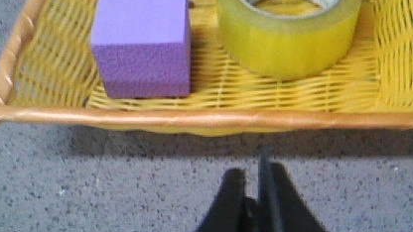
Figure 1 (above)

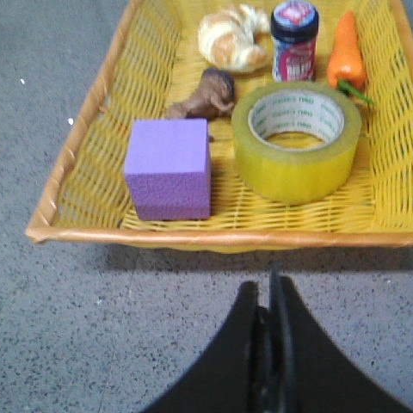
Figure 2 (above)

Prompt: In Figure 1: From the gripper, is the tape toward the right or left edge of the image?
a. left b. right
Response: b

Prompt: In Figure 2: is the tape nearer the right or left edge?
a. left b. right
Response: b

